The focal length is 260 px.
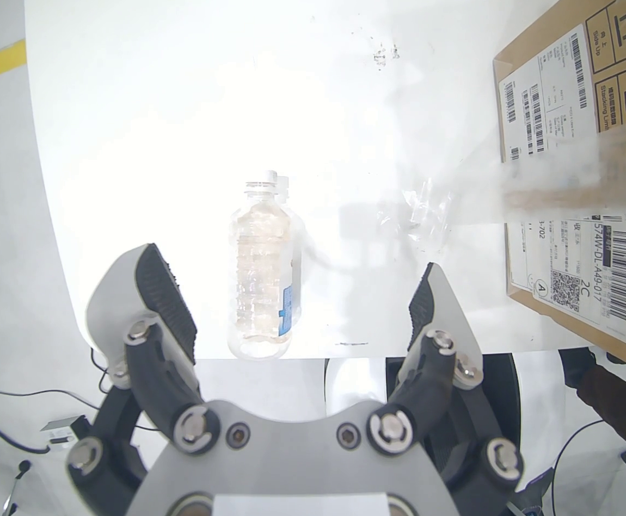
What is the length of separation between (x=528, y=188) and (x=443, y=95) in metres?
0.12

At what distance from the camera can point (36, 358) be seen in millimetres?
1015

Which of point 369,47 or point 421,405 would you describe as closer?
point 421,405

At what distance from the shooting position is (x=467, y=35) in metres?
0.24

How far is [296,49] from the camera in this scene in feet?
0.81

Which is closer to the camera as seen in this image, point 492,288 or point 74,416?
point 492,288

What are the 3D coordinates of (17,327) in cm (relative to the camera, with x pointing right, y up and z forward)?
(-131.8, -31.2, 99.6)

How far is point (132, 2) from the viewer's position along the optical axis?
239 millimetres

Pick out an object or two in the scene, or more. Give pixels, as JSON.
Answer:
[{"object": "clear plastic water bottle", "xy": [259, 268]}]

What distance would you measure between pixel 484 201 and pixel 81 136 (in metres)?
0.45

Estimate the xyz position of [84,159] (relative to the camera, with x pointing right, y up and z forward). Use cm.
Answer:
(-26.8, 11.6, 27.4)

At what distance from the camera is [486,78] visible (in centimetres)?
24.5

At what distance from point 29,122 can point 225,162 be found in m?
1.29

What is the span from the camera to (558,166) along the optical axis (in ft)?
0.63

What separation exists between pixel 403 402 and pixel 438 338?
0.094ft

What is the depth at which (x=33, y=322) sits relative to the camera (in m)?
0.99

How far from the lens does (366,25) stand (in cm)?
24.0

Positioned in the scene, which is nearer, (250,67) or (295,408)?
(250,67)
